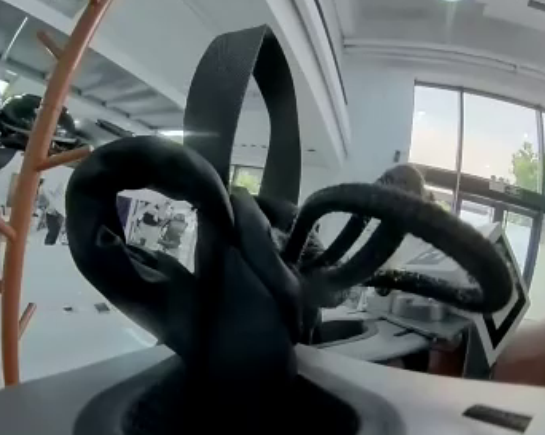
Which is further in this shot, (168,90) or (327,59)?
(327,59)

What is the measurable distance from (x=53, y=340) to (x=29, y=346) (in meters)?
0.133

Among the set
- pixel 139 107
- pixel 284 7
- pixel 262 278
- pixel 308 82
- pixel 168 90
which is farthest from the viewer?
pixel 308 82

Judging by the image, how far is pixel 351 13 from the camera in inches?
143.12

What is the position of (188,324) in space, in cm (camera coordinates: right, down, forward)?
(-2.9, 3.8, 7.8)

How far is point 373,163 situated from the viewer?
418.1 cm

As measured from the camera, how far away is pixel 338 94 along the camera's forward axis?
270.6 cm

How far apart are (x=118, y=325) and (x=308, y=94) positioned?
2.471 metres

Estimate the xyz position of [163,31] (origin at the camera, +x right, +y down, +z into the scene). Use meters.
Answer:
(-0.924, -1.706, 1.720)

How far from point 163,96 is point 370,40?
4.474 meters

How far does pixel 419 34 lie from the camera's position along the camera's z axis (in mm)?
3308

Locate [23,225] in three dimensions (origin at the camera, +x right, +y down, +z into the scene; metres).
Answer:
(-0.384, 0.009, 0.257)

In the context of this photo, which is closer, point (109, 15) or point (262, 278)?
point (262, 278)

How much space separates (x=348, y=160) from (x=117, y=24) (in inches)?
153.89

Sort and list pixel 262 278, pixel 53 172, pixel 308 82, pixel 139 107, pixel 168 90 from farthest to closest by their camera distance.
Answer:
pixel 308 82
pixel 139 107
pixel 168 90
pixel 53 172
pixel 262 278

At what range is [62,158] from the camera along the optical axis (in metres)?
0.274

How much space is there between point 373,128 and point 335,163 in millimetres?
986

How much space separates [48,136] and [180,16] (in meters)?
2.037

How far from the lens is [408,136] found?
4.066 metres

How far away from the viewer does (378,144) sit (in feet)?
13.625

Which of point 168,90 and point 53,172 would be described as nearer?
point 53,172

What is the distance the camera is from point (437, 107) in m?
3.953

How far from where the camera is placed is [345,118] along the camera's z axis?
3253 millimetres
